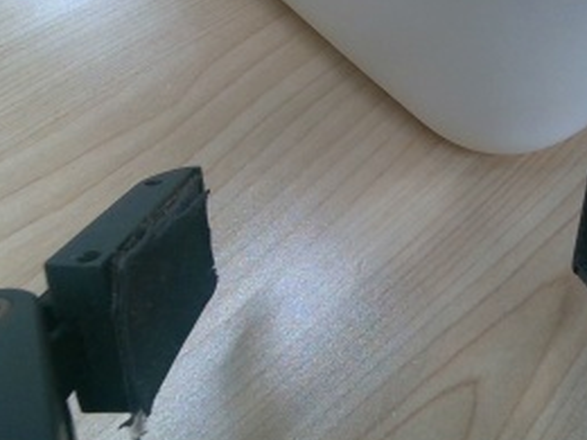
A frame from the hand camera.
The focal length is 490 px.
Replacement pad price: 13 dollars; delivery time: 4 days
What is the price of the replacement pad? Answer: 13 dollars
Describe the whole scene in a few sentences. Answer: A light wood-grain surface fills most of the view, with a soft patch of reflected light on it. A dark gripper finger with a worn pad reaches in from the lower left, and a bit of another dark part shows at the right edge. A smooth white object with a rounded corner sits at the upper right, partly out of frame.
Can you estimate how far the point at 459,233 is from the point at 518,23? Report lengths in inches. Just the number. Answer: 2.3
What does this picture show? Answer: It shows a close view of a pale wood-grain surface with a dark gripper finger at the left and part of a smooth white object at the top right.
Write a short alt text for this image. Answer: Dark gripper finger over a pale wood-grain surface near a rounded white object.
